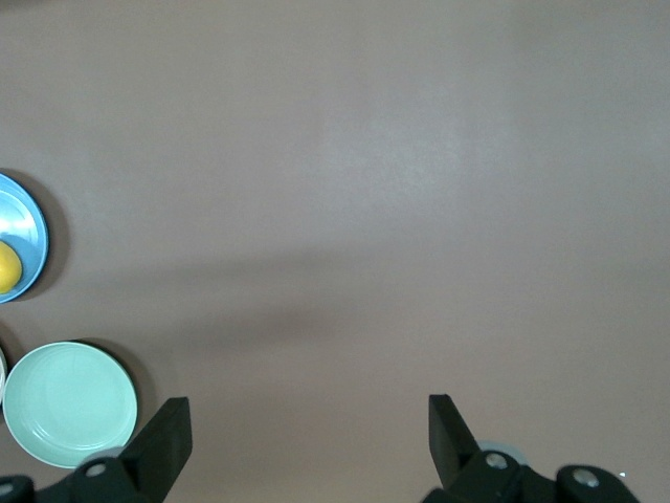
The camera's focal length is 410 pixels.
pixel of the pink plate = not found
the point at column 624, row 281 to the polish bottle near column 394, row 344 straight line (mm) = not visible
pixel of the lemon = column 6, row 267
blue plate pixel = column 26, row 225
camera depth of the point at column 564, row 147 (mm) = 575
